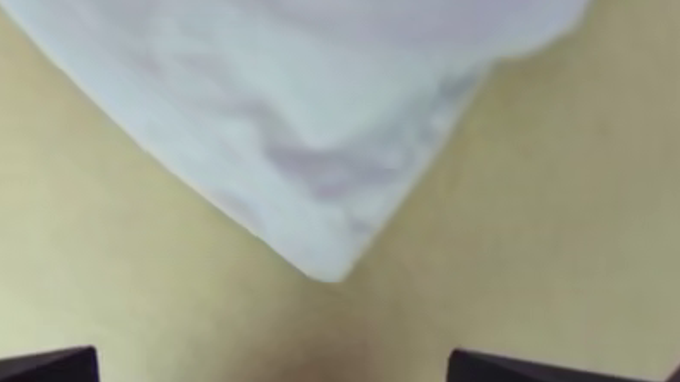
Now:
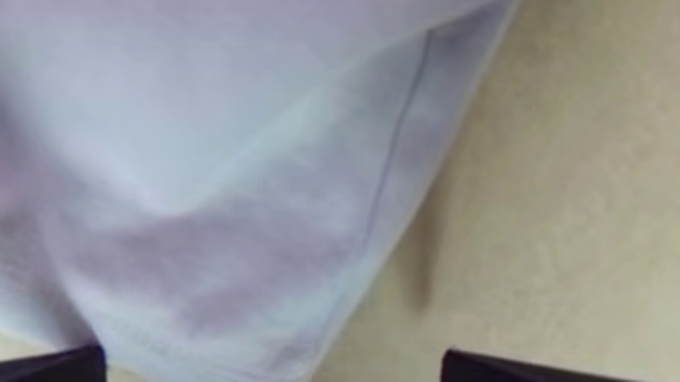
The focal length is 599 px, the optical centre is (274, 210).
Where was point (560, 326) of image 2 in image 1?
[498, 279]
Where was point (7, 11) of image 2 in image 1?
[268, 32]
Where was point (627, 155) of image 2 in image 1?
[536, 178]
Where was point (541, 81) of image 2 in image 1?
[490, 126]
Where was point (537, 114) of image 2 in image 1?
[488, 143]
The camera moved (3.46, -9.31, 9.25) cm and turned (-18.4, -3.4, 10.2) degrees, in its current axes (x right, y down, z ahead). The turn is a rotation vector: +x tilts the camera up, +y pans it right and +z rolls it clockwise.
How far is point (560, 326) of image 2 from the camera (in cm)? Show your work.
Same point in image 1: (498, 279)
Lens distortion: too large to triangulate
Estimated depth ≈ 13.4 cm
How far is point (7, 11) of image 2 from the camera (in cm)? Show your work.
Same point in image 1: (268, 32)
Lens distortion: too large to triangulate
Estimated depth ≈ 8.4 cm
